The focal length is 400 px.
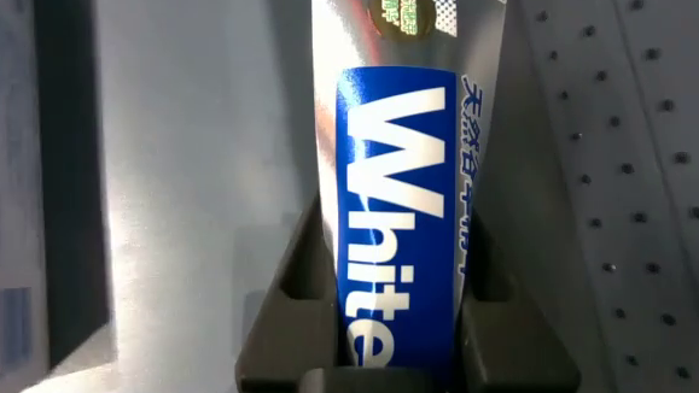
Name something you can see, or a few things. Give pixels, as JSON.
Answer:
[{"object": "box", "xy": [398, 160]}]

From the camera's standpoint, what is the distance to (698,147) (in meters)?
0.180

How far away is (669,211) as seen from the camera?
19.3 cm

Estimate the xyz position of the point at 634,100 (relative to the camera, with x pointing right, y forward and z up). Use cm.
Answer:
(14.6, 20.4, 4.9)

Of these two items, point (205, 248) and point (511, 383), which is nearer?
point (511, 383)

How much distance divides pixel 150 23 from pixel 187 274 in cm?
11.3

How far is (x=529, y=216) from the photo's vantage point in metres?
0.228

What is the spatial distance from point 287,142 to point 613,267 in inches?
7.39

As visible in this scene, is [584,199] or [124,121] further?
[584,199]

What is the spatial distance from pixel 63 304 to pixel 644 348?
265 mm

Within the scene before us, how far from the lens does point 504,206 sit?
22.6 centimetres

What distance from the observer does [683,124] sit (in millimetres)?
185

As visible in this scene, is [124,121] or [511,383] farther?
[124,121]

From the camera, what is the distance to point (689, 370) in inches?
7.48

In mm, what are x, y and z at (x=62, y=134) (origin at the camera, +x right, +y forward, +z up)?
(-110, 153, 24)

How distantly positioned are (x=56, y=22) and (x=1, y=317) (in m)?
0.118

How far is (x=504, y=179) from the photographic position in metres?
0.231

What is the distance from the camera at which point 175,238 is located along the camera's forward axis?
0.157 meters
